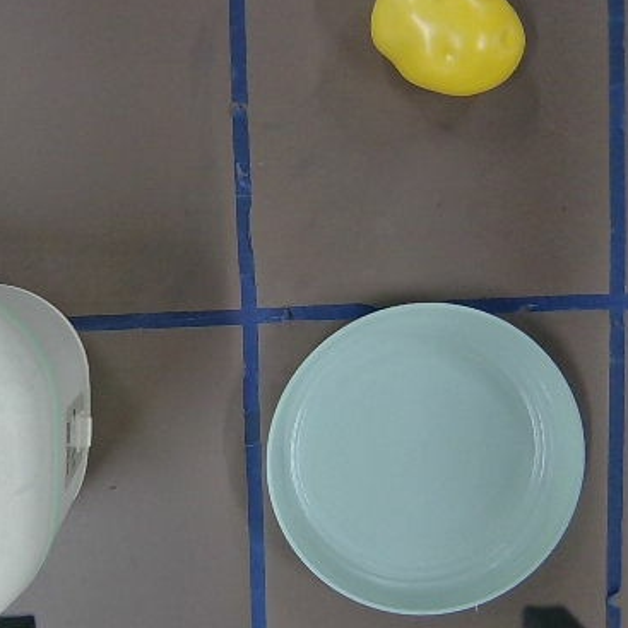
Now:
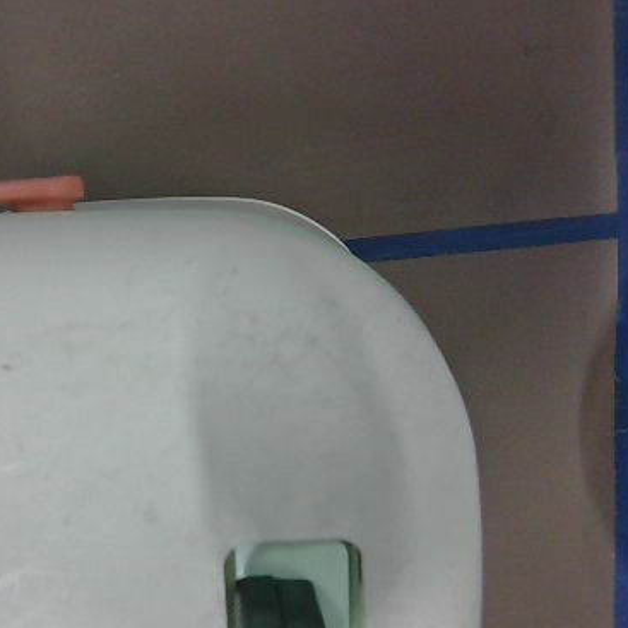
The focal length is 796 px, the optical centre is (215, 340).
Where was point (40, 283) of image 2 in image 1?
out of view
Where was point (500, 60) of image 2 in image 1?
[172, 216]
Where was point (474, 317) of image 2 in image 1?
[158, 368]
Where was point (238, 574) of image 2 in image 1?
out of view
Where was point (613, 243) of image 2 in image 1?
[240, 328]
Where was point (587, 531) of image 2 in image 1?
[229, 511]
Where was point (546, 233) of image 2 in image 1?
[200, 319]
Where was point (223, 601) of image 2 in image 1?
out of view
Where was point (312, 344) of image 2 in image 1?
out of view
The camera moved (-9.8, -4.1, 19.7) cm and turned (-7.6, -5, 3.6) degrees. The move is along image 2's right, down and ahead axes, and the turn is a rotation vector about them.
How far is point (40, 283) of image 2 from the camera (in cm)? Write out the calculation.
Match in image 1: out of view, so can't triangulate
Depth ≈ 15.0 cm
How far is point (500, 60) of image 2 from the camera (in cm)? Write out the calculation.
Match in image 1: (172, 216)
Lens distortion: small
Corrected for the turn = (172, 216) rotated by (7.6, 5, -3.6) degrees = (230, 106)
Disparity in x = 230 - 500 = -270 px
Pixels from centre = 230 - 215 = 15 px
Depth = (focal length × move right - pixels from centre × move ahead) / disparity = (796 × (-9.8) - 15 × 19.7) / (-270) = (-7800.8 - 295.5) / (-270) = -8096.3 / (-270) = 30.0 cm
